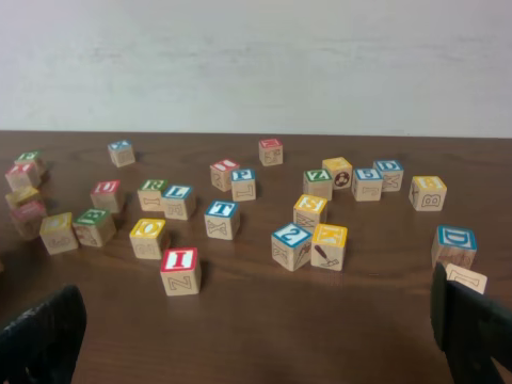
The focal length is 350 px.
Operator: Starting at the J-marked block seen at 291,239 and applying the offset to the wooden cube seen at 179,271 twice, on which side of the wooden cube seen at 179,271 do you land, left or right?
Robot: left
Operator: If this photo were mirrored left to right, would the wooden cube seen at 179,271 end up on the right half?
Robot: yes
